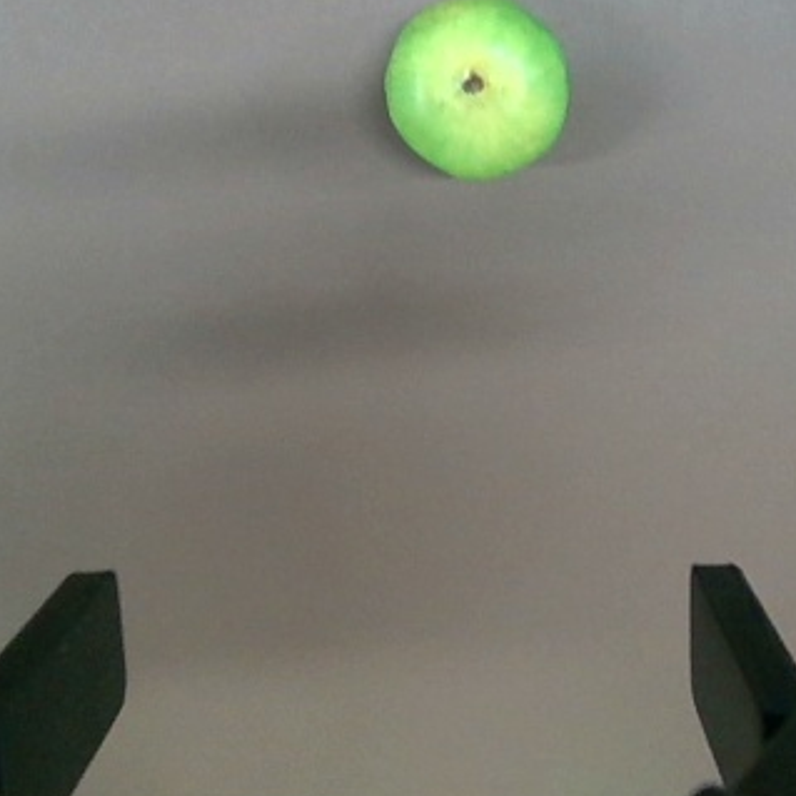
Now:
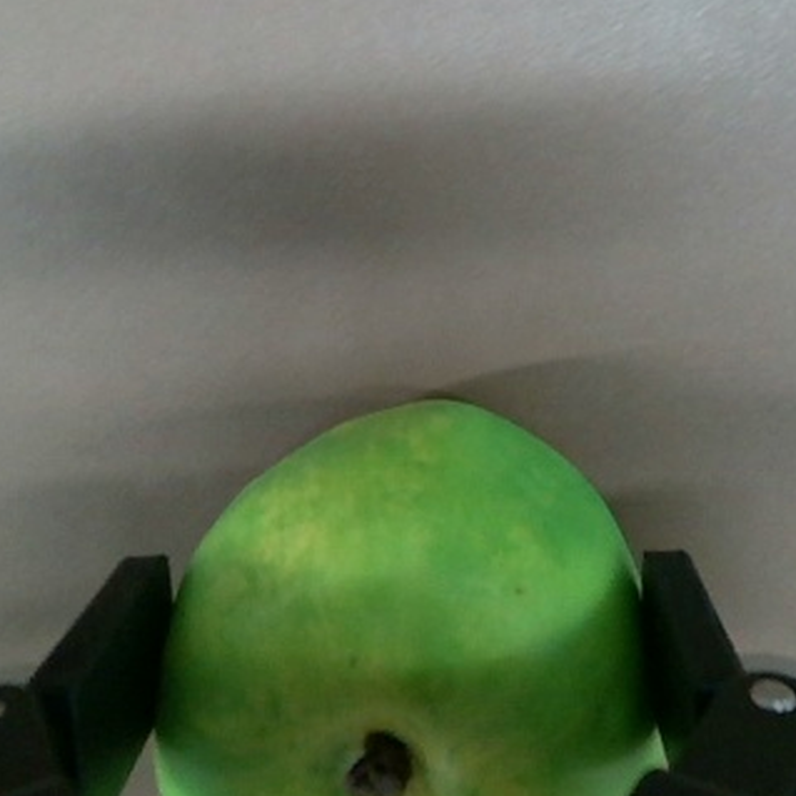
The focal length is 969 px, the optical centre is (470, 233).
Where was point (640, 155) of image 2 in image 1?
out of view
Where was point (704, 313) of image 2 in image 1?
out of view
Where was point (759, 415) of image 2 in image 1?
[585, 9]
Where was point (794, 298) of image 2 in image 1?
out of view
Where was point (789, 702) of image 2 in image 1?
on the gripper
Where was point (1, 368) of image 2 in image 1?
out of view
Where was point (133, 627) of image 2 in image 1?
on the gripper
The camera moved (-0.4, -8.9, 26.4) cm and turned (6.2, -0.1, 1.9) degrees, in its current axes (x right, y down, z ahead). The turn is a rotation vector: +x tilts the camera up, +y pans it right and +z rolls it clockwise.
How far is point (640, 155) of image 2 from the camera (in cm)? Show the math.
In image 1: out of view, so can't triangulate
Depth ≈ 17.4 cm
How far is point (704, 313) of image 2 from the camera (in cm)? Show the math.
In image 1: out of view, so can't triangulate
Depth ≈ 17.8 cm
